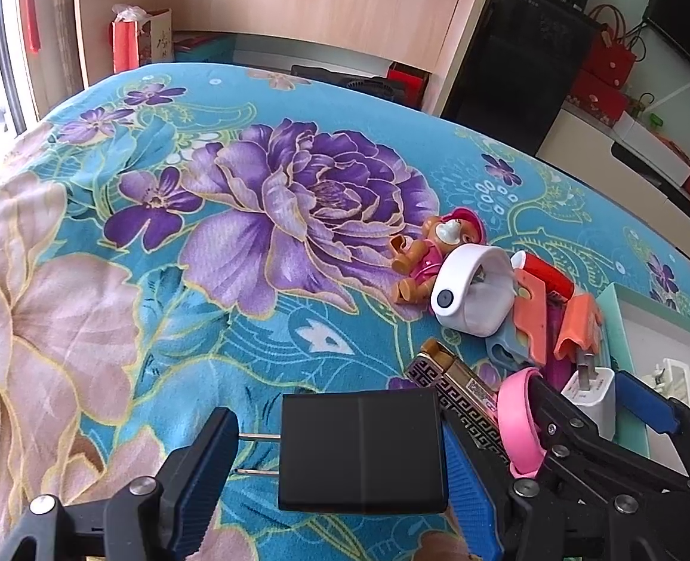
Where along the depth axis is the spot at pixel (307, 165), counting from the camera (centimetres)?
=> 27.6 centimetres.
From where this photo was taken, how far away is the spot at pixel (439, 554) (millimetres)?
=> 124 millimetres.
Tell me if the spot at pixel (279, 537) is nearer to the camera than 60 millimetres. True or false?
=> False.
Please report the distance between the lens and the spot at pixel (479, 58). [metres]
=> 0.983 metres.
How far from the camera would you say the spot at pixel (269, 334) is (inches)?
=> 7.0 inches.
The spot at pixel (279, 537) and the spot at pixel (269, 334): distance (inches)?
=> 3.8 inches.
